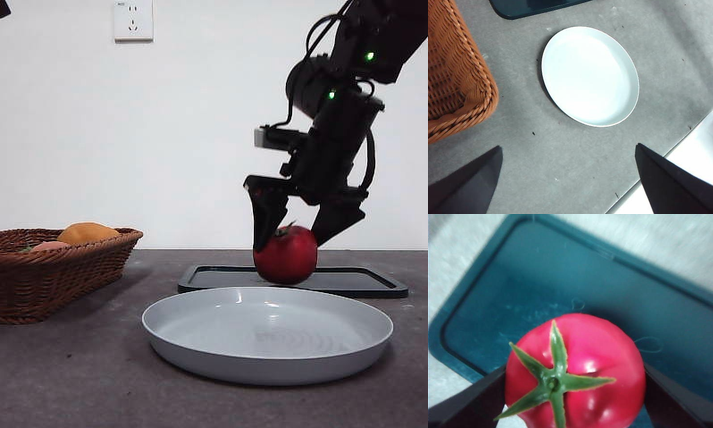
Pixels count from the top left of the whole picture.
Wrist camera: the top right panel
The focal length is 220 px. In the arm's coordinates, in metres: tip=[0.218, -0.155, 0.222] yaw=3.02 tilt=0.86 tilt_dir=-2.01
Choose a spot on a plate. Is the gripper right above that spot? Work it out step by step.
Plate: at (590, 75)
Going straight down, the gripper lands at: (520, 182)
Gap right in the image ≈ 0.106 m
Gap up in the image ≈ 0.180 m
Image right, in the arm's axes = (cos(yaw), sin(yaw)) = (cos(3.02), sin(3.02)) = (-0.993, 0.121)
Image up, in the arm's axes = (-sin(yaw), cos(yaw)) = (-0.121, -0.993)
Move = gap right · image right + gap up · image up = 0.106 · (-0.993, 0.121) + 0.180 · (-0.121, -0.993) = (-0.127, -0.166) m
New position = tip + move = (0.218, -0.155) + (-0.127, -0.166) = (0.091, -0.321) m
Length of the move = √((-0.127)² + (-0.166)²) = 0.209 m
Lined up (within 0.02 m)? 0.209 ≥ 0.02, so no
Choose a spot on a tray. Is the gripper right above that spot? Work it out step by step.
Tray: at (532, 0)
Going straight down, the gripper lands at: (520, 182)
Gap right in the image ≈ -0.009 m (as if seen from straight overhead; perspective puts the point's pixel right of the landing spot)
Gap up in the image ≈ 0.307 m
Image right, in the arm's axes = (cos(yaw), sin(yaw)) = (cos(3.02), sin(3.02)) = (-0.993, 0.121)
Image up, in the arm's axes = (-sin(yaw), cos(yaw)) = (-0.121, -0.993)
Move = gap right · image right + gap up · image up = -0.009 · (-0.993, 0.121) + 0.307 · (-0.121, -0.993) = (-0.028, -0.306) m
New position = tip + move = (0.218, -0.155) + (-0.028, -0.306) = (0.190, -0.461) m
Length of the move = √((-0.028)² + (-0.306)²) = 0.307 m
Lined up (within 0.02 m)? 0.307 ≥ 0.02, so no
